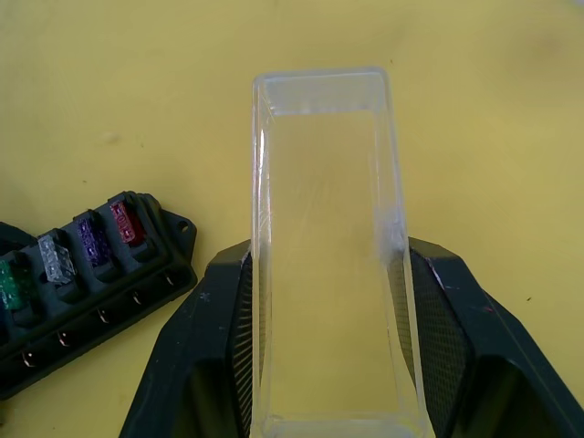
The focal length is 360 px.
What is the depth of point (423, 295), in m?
0.076
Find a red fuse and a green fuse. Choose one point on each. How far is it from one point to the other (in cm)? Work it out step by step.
Red fuse: pixel (130, 228), depth ≈ 13.9 cm
Green fuse: pixel (16, 286), depth ≈ 13.0 cm
Difference across the image ≈ 4.4 cm
Depth difference = 13.9 − 13.0 = 0.9 cm
Straight-line distance = √(difference across the image² + depth difference²) = √(4.4² + 0.9²) = 4.5 cm
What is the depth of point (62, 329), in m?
0.138
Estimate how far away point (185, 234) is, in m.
0.159
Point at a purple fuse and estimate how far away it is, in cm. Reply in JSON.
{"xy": [92, 236], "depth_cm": 13.7}
